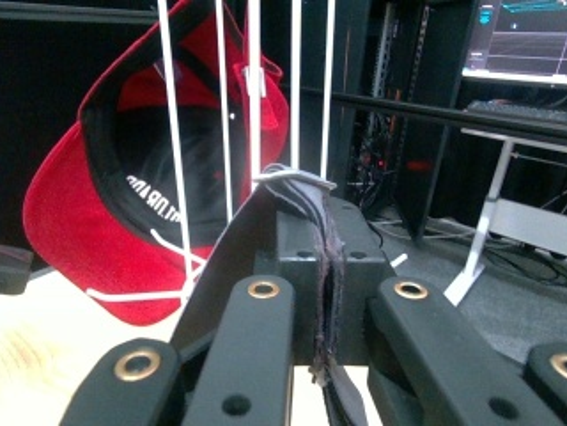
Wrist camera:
Q: Is it more than 2 ft from the camera to the surface at 459,27? Format: JSON
A: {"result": true}
Q: How far from the camera would you say the surface at 410,130 is, in feet? Format: JSON
A: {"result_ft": 6.4}
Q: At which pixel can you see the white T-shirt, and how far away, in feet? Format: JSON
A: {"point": null, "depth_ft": null}
Q: i need the depth for the monitor
Answer in feet. Format: JSON
A: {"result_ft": 4.0}
Q: Of the surface at 426,334 and the red cap at 77,205, which has the smaller depth? Format: JSON
A: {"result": "surface at 426,334"}
